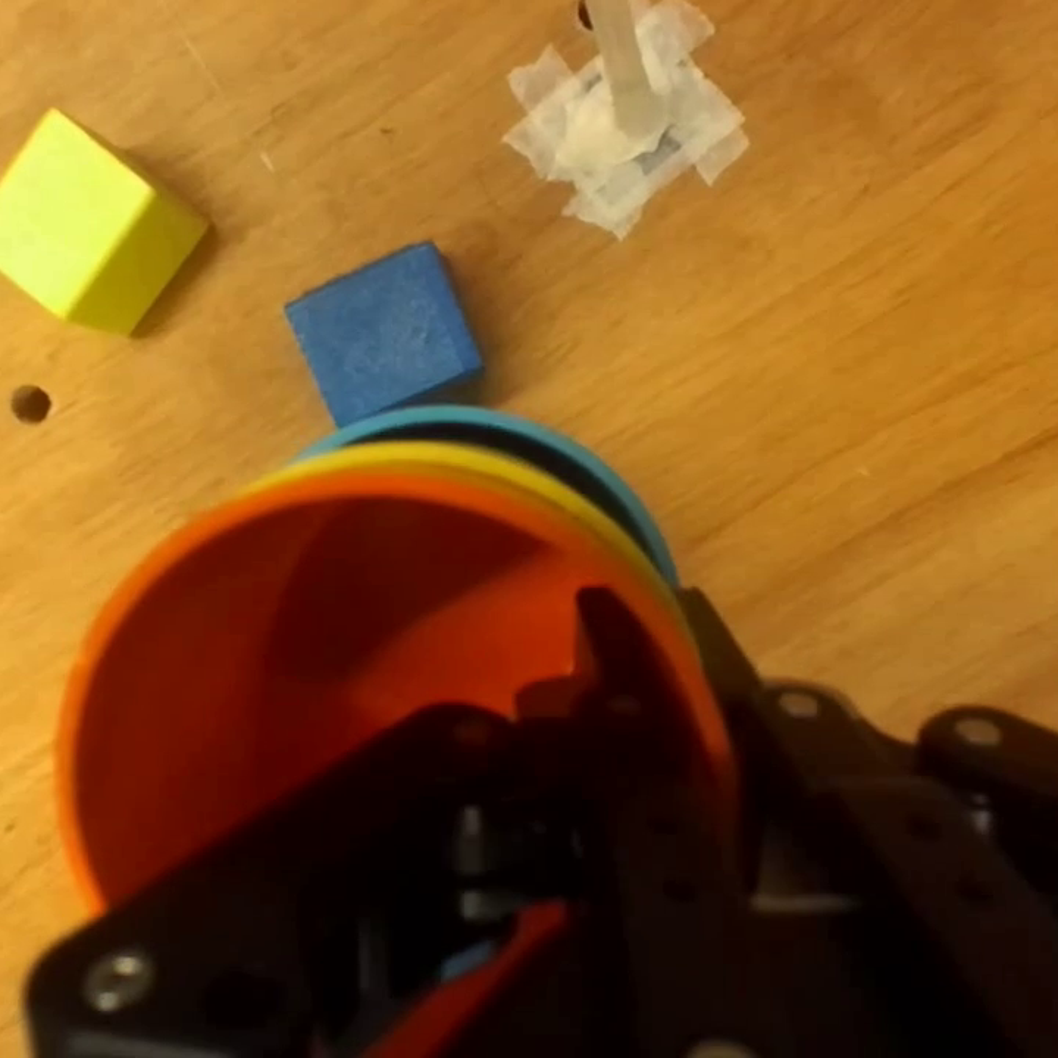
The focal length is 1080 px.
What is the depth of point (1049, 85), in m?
0.233
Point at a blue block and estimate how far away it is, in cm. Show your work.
Pixel: (385, 340)
Endpoints: (311, 367), (457, 305)
Apparent size = √((457 - 311)² + (367 - 305)²) = 159 px
Real size ≈ 3.3 cm
Depth = focal length × real size / apparent size = 1080 × 3.3 / 159 = 22.4 cm
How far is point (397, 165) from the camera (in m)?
0.246
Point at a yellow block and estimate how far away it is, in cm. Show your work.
Pixel: (84, 232)
Endpoints: (34, 297), (130, 167)
Apparent size = √((130 - 34)² + (297 - 167)²) = 162 px
Real size ≈ 3.4 cm
Depth = focal length × real size / apparent size = 1080 × 3.4 / 162 = 22.7 cm
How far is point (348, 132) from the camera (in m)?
0.245
